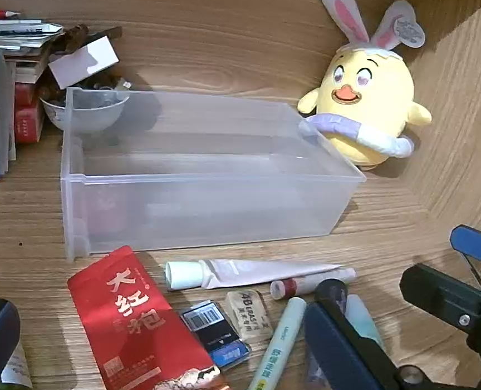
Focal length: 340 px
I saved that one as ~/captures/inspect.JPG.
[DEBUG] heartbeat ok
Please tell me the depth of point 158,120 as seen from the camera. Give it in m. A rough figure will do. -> ~0.36 m
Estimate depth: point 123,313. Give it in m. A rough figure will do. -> ~0.19 m
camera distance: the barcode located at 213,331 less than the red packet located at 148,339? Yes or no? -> no
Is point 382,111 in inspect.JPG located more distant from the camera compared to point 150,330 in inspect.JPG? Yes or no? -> yes
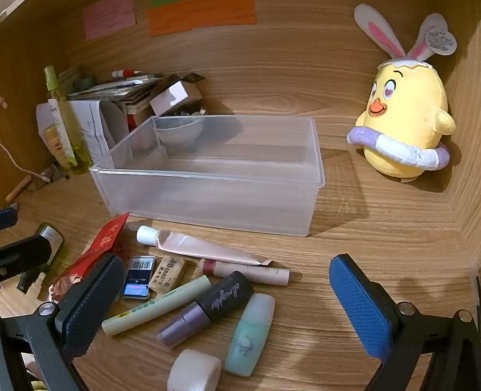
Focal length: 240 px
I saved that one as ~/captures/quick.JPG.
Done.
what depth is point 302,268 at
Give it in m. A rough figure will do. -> ~0.23 m
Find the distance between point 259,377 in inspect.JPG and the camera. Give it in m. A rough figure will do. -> ~0.19 m
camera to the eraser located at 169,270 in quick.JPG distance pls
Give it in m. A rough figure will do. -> ~0.22 m
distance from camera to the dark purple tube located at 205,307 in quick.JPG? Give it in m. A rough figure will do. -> ~0.17 m
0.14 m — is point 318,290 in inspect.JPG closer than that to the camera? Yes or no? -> no
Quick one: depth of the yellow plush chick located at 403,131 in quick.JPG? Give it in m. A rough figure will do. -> ~0.25 m
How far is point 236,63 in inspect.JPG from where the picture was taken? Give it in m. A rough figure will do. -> ~0.47 m
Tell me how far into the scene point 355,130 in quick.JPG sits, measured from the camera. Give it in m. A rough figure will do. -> ~0.31 m
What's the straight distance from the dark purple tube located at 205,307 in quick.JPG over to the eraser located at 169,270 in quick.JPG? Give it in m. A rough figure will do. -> ~0.06 m
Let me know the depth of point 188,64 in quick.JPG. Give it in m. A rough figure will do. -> ~0.41 m
